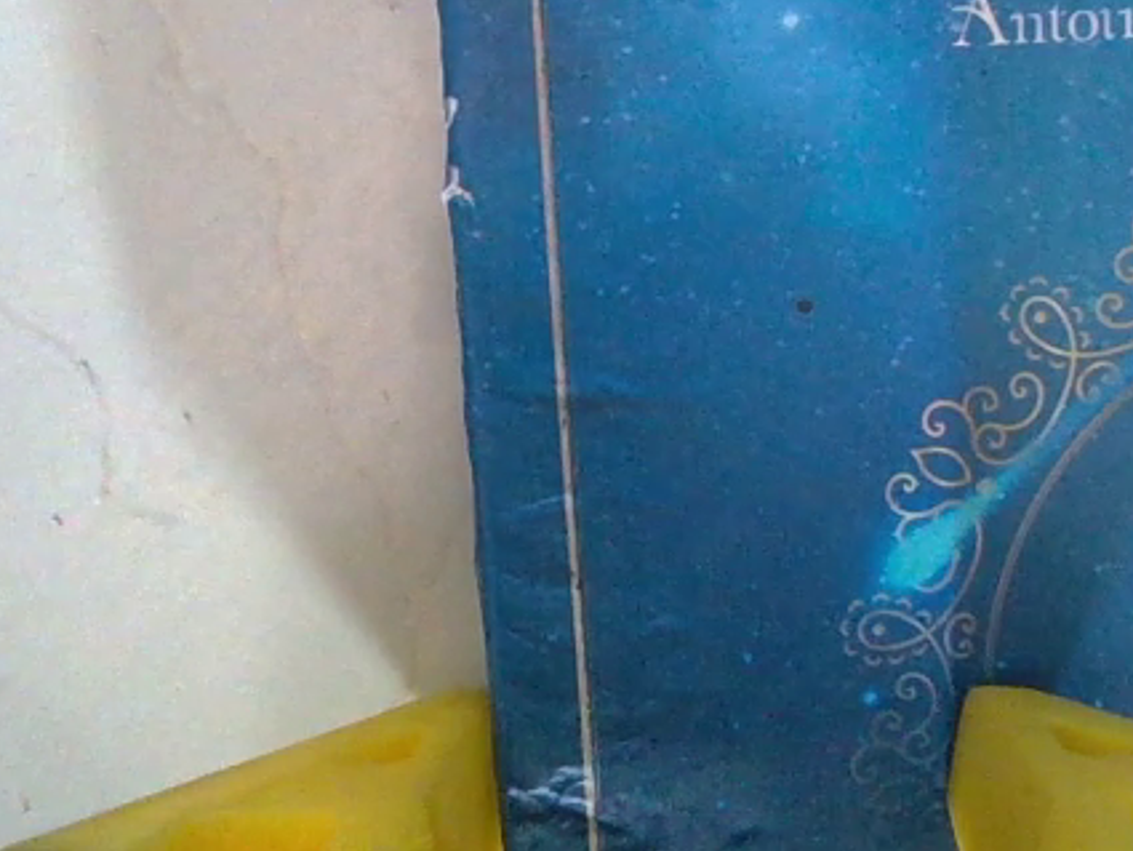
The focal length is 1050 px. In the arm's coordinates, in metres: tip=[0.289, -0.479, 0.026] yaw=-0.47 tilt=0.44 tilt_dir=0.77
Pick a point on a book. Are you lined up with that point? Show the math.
Book: at (1006, 196)
Spot straight below the gripper: (738, 743)
Error right in the image ≈ 0.021 m
Error up in the image ≈ 0.048 m
Image right, in the arm's axes = (cos(yaw), sin(yaw)) = (cos(-0.47), sin(-0.47)) = (0.892, -0.453)
Image up, in the arm's axes = (-sin(yaw), cos(yaw)) = (0.453, 0.892)
Move = error right × image right + error up × image up = 0.021 × (0.892, -0.453) + 0.048 × (0.453, 0.892) = (0.040, 0.033) m
New position = tip + move = (0.289, -0.479) + (0.040, 0.033) = (0.329, -0.446) m
Distance to move = √(0.040² + 0.033²) = 0.052 m
Lined up (within 0.02 m)? 0.052 ≥ 0.02, so no
